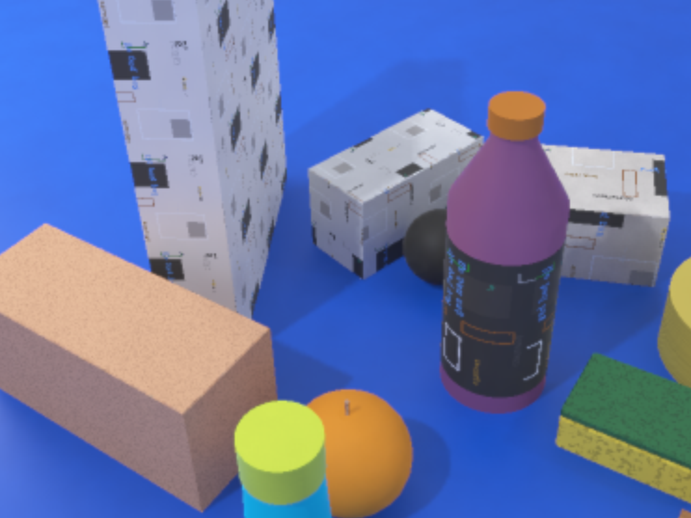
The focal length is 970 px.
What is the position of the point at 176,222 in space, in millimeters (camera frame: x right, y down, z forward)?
(-106, -23, 600)

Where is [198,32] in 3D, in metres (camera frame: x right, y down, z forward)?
(-0.079, -0.122, 0.512)

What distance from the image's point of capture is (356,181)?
70.4 cm

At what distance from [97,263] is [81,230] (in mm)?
183

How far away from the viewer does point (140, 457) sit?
58.2cm

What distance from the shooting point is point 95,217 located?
80.1cm

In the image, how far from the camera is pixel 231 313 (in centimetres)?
57.8

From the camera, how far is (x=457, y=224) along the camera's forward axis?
0.554 m

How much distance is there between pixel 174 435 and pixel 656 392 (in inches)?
11.35

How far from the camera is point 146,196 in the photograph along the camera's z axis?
58.8 centimetres

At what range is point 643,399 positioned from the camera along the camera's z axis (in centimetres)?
59.1

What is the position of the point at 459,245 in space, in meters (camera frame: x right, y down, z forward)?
(0.065, -0.008, 0.561)

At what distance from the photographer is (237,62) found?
0.611m

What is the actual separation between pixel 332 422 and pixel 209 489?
9.2 centimetres

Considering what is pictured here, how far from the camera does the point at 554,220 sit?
1.776ft
